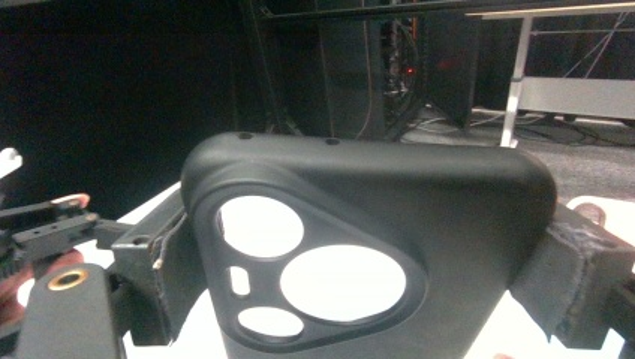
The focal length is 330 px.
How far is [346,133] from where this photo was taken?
1646 millimetres

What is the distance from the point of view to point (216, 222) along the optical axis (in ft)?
0.234

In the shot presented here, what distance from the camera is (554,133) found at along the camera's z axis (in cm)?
169.7

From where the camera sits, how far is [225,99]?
1429 mm

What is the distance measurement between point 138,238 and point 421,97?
2.188m

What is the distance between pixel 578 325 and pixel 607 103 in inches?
65.87

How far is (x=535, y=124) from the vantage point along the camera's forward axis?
1802 mm

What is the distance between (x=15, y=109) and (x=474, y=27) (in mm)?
1619

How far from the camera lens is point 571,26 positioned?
1357 millimetres

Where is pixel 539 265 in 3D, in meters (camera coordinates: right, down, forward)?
(0.051, 0.020, 0.074)

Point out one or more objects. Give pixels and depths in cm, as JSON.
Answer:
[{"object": "black phone case", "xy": [360, 255], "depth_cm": 7.6}]

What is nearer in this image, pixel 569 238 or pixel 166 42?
pixel 569 238

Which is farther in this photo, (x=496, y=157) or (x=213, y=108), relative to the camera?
(x=213, y=108)

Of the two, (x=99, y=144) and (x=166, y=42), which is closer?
(x=99, y=144)

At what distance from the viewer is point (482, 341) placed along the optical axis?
0.936ft

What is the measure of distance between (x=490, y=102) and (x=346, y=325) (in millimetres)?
2084

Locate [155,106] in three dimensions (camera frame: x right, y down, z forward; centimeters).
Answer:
(-56.7, -25.5, 113.9)

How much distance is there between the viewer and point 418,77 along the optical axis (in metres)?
1.974
